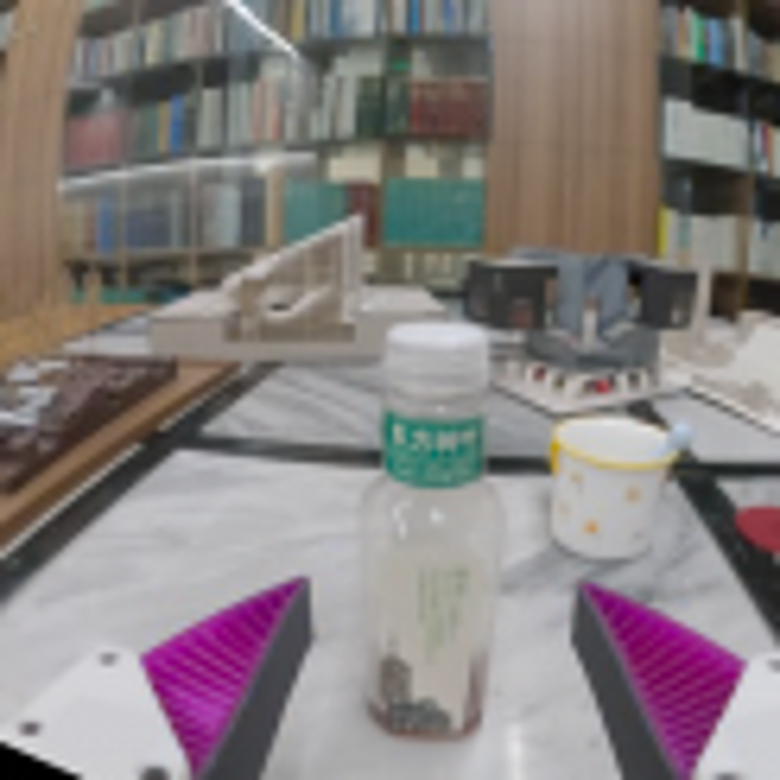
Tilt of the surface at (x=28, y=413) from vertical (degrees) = 85
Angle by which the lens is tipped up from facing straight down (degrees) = 72
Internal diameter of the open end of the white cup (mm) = 87
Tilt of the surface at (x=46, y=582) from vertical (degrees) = 90
